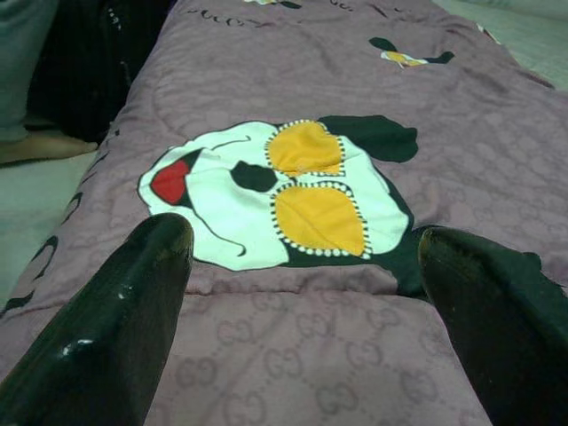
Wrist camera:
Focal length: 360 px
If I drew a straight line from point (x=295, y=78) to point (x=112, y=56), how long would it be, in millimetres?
Approximately 591 mm
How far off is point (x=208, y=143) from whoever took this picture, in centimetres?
Approximately 30.6 cm
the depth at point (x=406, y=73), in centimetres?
Approximately 53.1 cm
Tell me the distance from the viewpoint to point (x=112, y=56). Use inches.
Approximately 32.6 in
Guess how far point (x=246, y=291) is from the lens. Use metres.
Approximately 0.193 m
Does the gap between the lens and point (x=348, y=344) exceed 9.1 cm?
Yes
